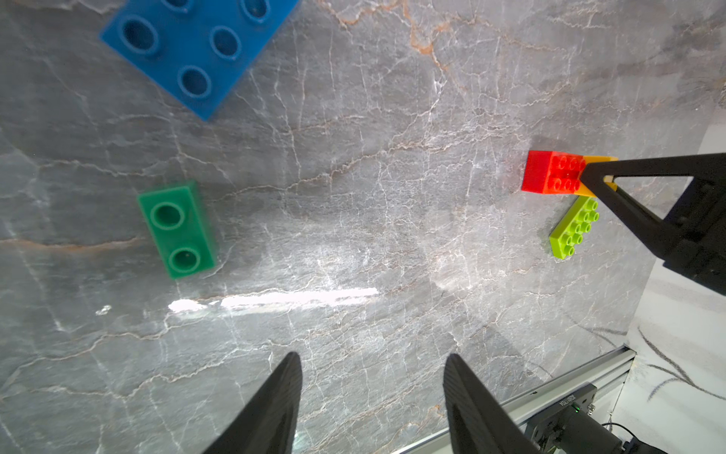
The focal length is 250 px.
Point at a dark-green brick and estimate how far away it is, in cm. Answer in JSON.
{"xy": [176, 229], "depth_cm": 9.2}
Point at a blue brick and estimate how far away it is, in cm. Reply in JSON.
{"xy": [197, 48], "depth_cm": 8.2}
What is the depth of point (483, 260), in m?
0.216
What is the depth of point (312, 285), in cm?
14.5
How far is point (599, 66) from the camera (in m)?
0.227
